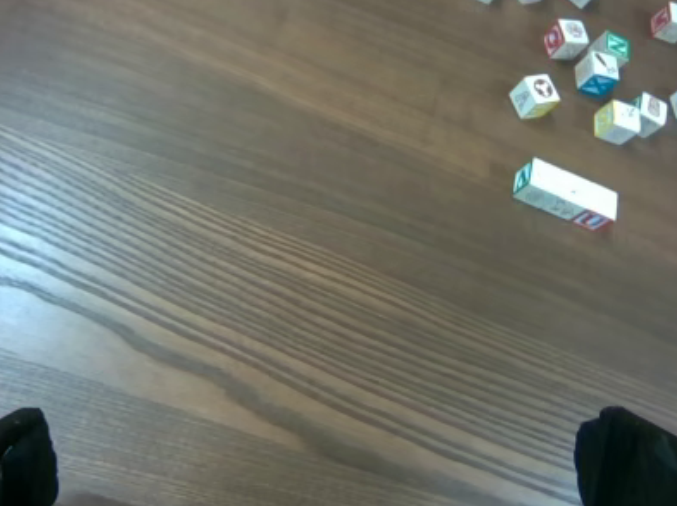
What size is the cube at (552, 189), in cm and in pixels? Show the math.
Physical size: about 9.7 cm
Edge pixels: (516, 173), (615, 217)
Size in the image = sqrt((615 - 516)^2 + (217 - 173)^2) = 108 px
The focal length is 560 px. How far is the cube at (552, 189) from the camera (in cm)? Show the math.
Depth = focal length * physical size / size in the image = 560 * 9.7 / 108 = 50.3 cm
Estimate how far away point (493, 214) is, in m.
0.503
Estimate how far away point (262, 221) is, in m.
0.446
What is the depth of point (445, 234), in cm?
48.3
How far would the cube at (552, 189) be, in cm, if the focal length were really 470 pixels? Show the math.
Depth = focal length * physical size / size in the image = 470 * 9.7 / 108 = 42.2 cm
